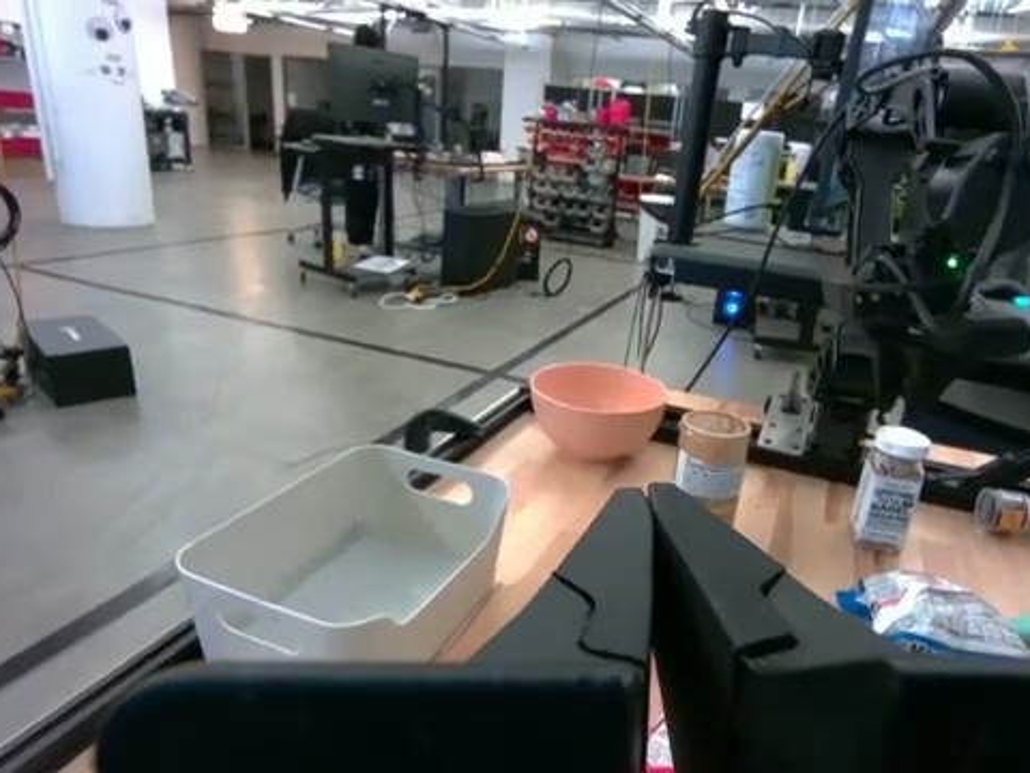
- Suppose a robot must pull the white bin near (346, 572), not push it, so it lines up with the image centre. Which side of the white bin near (346, 572) should the gripper hold, left or right?
= right
- Suppose a toy car drives from the white bin near (346, 572) straight to the photo's right side. Does it have to cross the middle of the photo?
= yes
- Suppose the small jar near (895, 462) and a cup placed at the exact middle of the image trade positions. Which way does the cup travel, right or left?
= right
